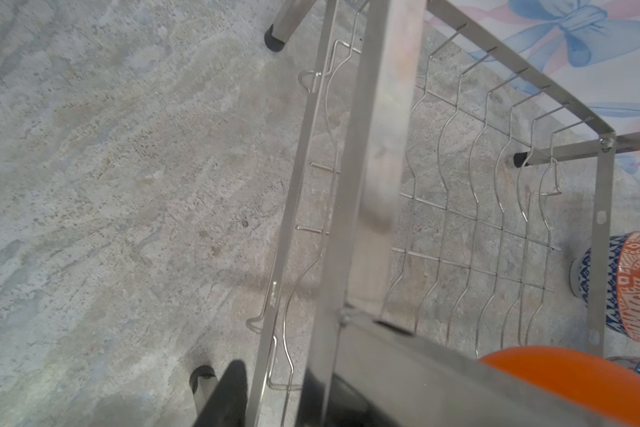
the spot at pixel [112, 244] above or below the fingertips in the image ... above
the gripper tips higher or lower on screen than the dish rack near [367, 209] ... lower
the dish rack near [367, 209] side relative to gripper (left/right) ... right
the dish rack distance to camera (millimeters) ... 75
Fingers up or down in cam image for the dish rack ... up
